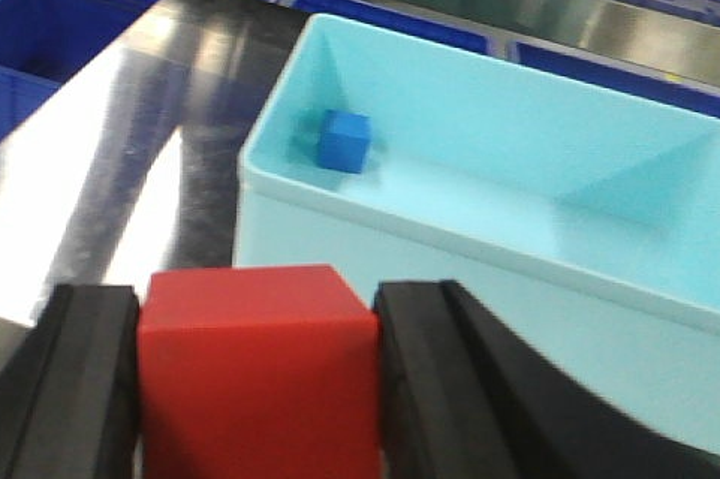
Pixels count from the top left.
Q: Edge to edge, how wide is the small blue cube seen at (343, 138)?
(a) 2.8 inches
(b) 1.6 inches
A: (b)
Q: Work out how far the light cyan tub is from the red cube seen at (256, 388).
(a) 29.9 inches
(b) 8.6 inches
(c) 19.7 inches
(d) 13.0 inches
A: (c)
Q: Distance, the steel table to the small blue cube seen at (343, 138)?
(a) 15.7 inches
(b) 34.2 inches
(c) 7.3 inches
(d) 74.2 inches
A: (c)
